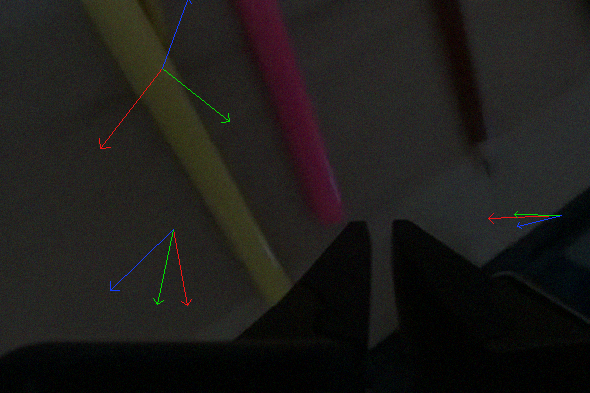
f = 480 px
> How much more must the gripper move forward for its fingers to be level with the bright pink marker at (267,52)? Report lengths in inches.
1.2
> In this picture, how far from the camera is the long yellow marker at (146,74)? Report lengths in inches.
4.5
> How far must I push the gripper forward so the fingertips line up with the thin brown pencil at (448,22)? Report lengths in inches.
2.4
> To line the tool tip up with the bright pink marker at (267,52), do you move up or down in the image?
up
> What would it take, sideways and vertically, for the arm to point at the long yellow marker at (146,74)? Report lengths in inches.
left 2.2, up 1.3
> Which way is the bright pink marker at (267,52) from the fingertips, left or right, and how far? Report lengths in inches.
left 1.1
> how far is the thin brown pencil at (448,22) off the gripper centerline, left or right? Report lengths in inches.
right 1.0
